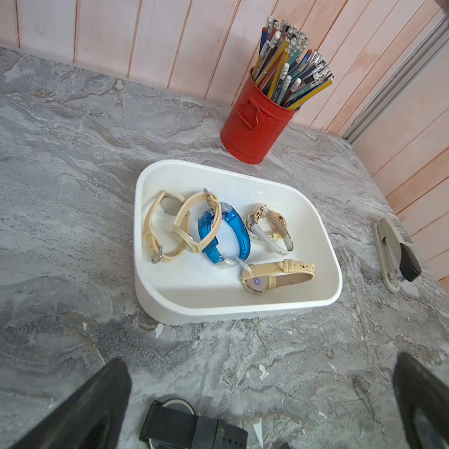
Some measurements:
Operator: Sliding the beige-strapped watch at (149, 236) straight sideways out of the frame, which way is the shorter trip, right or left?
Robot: left
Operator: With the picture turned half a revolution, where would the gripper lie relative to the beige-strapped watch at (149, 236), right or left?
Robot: left
